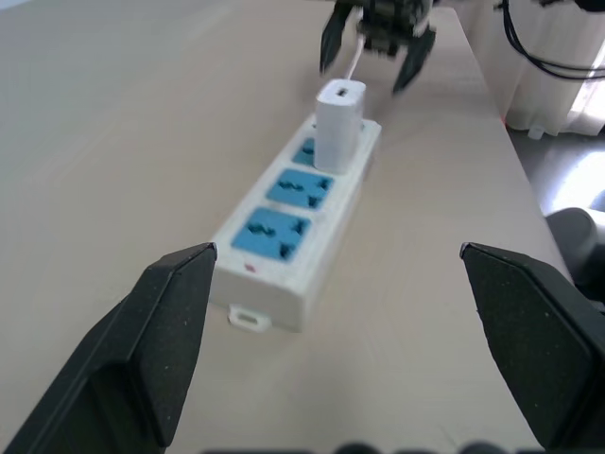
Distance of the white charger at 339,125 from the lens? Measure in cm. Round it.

Approx. 21 centimeters.

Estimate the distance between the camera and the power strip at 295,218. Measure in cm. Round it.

Approx. 20 centimeters.

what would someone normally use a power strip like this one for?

it's for plugging several electrical devices into power at once.

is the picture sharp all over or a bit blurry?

it's a bit soft and blurry, especially toward the background.

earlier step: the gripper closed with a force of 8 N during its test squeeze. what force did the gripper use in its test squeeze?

8 N

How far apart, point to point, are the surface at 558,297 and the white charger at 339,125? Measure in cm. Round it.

Approx. 16 centimeters.

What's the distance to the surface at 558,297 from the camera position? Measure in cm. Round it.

Approx. 7 centimeters.

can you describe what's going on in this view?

a white power strip with blue sockets sits on a pale tabletop, with a white block-shaped plug in it near the far end. Two dark gripper fingers reach in from the left and right edges. Another dark gripper-like device is partly visible at the top, and there are black cables in the upper right.

